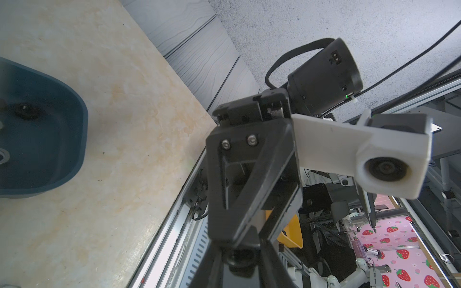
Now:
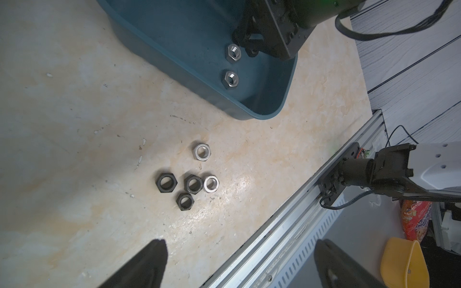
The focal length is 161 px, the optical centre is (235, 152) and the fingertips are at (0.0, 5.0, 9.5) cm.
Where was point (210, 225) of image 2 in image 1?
out of view
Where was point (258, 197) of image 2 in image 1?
[109, 259]
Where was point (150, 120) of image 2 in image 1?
out of view
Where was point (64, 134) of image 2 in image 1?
out of view
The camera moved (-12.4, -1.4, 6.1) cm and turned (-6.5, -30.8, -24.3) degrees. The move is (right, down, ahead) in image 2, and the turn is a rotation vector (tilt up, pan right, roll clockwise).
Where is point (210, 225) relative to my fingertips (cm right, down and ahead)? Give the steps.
Same point in image 1: out of view, so can't triangulate
Estimated depth ≈ 24.6 cm
Right of the camera ≈ -3.9 cm
Down from the camera ≈ 10.5 cm
From the fingertips = (right, down, depth) - fingertips = (-3.9, 10.5, 24.6) - (0.0, 5.0, 9.5) = (-3.9, 5.5, 15.1) cm
Between the fingers? no
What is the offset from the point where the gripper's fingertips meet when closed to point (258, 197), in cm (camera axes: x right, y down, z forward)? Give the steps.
Same point in image 1: (109, 259)
Lens distortion: small
Without the rotation = (109, 259) rotated by (6.5, 30.8, 24.3) degrees = (196, 185)
Disparity in x = 196 - 258 = -62 px
Pixels from centre = 196 - 235 = -39 px
Depth = (focal length × move right - pixels from centre × move ahead) / disparity = (161 × (-12.4) - (-39) × 6.1) / (-62) = (-1996.4 - (-237.9)) / (-62) = -1758.5 / (-62) = 28.4 cm
Right of the camera ≈ 4.0 cm
Down from the camera ≈ 7.4 cm
From the fingertips = (right, down, depth) - fingertips = (4.0, 7.4, 28.4) - (0.0, 5.0, 9.5) = (4.0, 2.4, 18.9) cm
Between the fingers? no
